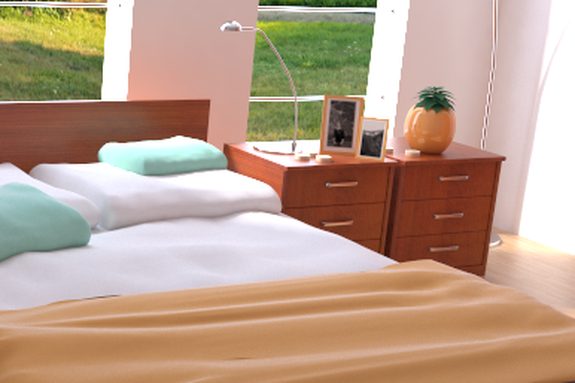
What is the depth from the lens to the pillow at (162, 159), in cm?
417.5
